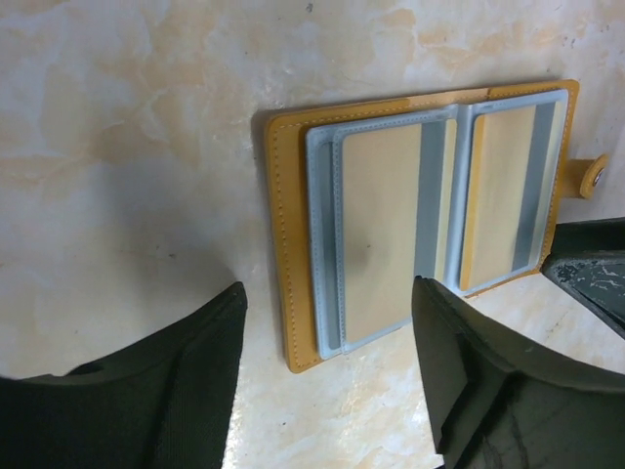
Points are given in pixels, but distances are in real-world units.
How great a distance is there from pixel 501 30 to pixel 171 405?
0.596 ft

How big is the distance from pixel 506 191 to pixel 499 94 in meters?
0.047

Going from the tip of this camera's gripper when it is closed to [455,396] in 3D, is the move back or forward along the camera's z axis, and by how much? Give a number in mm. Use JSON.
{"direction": "back", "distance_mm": 49}

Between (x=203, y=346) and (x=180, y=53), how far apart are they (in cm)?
7.9

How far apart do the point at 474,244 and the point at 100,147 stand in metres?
0.160

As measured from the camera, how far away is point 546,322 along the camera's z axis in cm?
28.1

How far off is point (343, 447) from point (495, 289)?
0.394 ft

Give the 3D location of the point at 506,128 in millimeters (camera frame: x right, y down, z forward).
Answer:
(86, -47, 182)

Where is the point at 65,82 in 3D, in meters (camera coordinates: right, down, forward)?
(-0.062, -0.038, 0.108)

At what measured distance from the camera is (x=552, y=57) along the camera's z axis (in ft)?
0.628

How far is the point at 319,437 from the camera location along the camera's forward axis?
20.5 centimetres

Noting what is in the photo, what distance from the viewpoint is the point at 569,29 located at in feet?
0.625

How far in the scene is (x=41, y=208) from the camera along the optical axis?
0.380 ft

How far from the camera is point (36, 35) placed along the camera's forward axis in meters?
0.103

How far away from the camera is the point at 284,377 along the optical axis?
0.180 metres

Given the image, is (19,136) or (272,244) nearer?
(19,136)

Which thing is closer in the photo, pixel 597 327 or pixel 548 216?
pixel 548 216

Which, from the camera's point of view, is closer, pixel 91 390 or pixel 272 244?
pixel 91 390

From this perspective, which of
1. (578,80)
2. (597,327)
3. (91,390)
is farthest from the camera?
(597,327)

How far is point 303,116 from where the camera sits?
0.454 ft

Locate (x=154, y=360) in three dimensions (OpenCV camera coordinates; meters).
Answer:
(-0.030, 0.024, 0.081)

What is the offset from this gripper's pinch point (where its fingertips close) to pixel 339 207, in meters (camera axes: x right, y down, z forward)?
(0.002, -0.029, 0.006)

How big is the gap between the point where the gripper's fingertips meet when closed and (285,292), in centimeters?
2.1

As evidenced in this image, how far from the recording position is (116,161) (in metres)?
0.120

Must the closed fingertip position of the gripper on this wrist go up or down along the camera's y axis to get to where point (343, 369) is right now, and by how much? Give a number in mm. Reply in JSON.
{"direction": "down", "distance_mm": 44}

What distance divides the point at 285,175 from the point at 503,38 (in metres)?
0.113

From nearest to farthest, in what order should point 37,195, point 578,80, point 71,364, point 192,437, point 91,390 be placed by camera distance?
point 91,390 → point 192,437 → point 37,195 → point 71,364 → point 578,80
